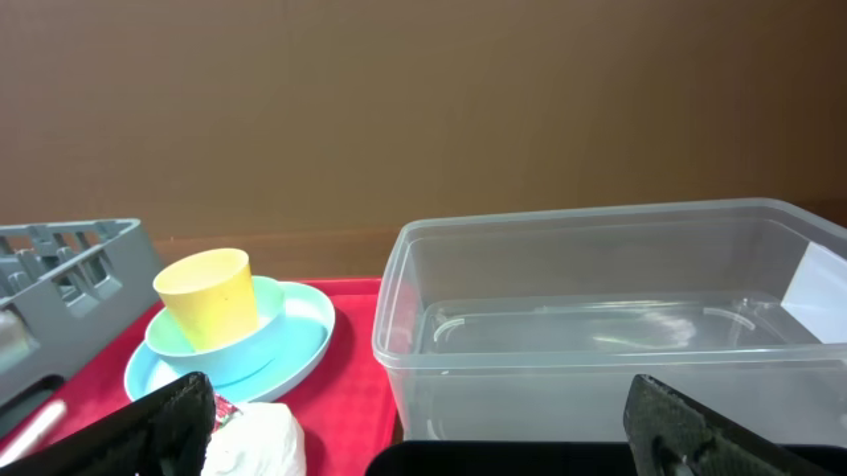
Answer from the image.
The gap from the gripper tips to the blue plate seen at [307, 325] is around 13.2in.
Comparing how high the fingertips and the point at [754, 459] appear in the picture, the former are higher.
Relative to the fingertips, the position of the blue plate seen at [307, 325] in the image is higher.
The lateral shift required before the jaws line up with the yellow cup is 7.1in to the left.
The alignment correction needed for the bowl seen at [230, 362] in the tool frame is 5.9in to the left and 6.3in down.
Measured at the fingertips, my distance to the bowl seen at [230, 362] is 11.5in.
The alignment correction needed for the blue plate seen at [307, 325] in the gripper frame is 4.3in to the left and 6.9in down.
